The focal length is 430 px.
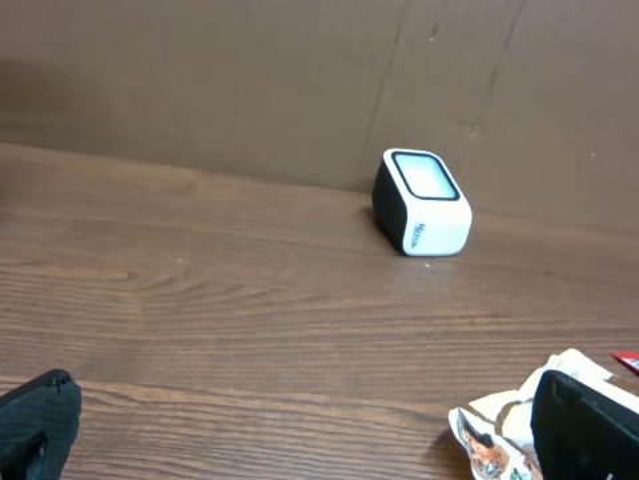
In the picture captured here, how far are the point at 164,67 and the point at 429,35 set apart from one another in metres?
0.333

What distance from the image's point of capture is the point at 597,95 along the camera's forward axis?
59.9 centimetres

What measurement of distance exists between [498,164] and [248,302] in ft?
1.465

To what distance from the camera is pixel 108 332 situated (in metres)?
0.313

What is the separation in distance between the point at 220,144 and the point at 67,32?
0.732ft

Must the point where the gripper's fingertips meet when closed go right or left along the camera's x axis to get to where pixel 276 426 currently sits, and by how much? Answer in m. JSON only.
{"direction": "left", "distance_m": 0.023}

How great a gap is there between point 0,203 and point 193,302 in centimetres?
24.3

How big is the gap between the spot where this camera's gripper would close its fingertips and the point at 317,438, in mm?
207

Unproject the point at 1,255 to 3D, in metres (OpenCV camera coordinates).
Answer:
(-0.274, 0.013, 0.358)

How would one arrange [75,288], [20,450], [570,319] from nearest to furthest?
[20,450] < [75,288] < [570,319]

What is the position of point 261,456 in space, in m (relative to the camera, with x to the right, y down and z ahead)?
(-0.035, 0.131, 0.260)

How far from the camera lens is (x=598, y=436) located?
0.074 metres

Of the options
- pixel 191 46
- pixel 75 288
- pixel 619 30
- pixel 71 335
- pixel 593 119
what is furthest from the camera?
pixel 593 119

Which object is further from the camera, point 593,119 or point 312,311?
point 593,119

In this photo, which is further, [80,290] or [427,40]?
[427,40]

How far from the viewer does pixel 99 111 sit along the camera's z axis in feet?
1.820

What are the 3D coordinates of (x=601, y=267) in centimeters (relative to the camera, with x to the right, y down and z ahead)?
(37.9, 3.7, 59.7)

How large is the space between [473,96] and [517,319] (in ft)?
1.000

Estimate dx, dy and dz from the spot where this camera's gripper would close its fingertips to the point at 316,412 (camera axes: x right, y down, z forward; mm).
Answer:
(3, 84, 201)

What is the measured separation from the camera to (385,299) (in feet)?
1.399

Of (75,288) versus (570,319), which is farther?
(570,319)

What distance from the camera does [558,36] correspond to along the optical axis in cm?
55.6

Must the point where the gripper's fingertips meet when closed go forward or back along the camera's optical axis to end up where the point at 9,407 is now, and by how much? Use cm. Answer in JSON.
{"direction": "back", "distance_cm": 2.5}

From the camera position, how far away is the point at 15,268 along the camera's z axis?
34.8 cm

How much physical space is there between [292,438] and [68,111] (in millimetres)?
512

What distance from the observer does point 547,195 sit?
26.44 inches

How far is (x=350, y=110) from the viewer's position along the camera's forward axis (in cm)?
58.0
